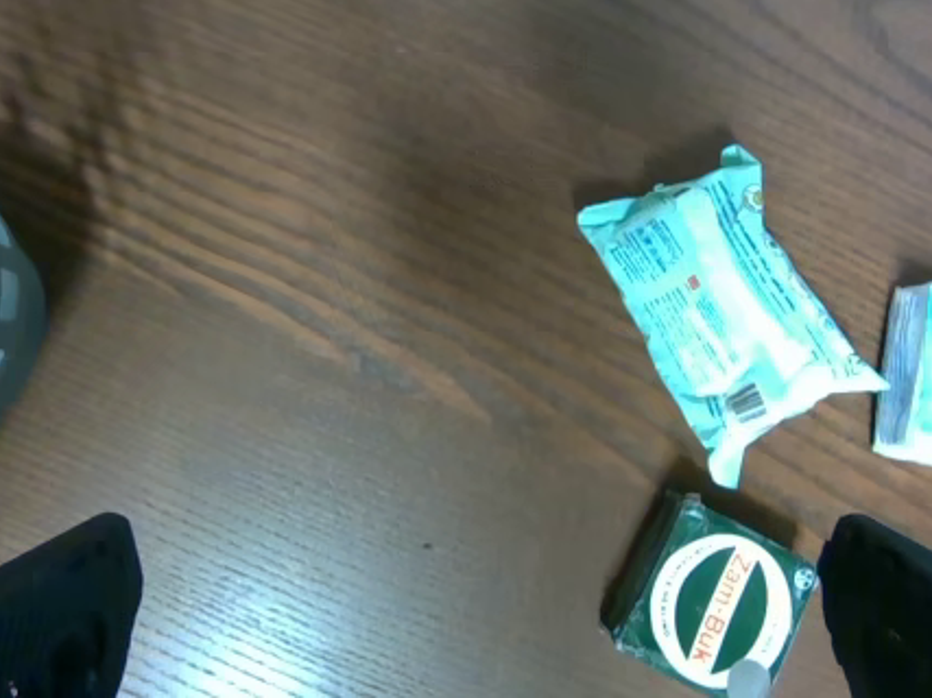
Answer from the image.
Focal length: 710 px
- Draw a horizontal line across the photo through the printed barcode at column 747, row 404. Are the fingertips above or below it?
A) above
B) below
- B
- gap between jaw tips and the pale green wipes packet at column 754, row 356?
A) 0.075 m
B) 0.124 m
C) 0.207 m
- C
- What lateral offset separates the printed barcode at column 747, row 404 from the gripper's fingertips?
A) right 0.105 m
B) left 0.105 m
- A
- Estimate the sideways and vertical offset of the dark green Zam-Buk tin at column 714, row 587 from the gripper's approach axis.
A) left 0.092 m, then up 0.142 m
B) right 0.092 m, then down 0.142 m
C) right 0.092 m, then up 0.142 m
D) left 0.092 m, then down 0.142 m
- B
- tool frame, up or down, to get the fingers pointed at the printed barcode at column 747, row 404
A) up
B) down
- B
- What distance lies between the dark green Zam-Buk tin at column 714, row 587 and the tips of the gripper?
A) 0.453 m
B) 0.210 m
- B
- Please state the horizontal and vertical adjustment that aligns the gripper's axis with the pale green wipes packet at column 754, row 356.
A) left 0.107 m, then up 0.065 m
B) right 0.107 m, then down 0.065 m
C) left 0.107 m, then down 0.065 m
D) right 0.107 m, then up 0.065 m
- B
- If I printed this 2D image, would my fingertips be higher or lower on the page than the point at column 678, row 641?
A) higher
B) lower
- A
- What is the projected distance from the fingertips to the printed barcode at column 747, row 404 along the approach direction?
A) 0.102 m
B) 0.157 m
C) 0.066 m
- B
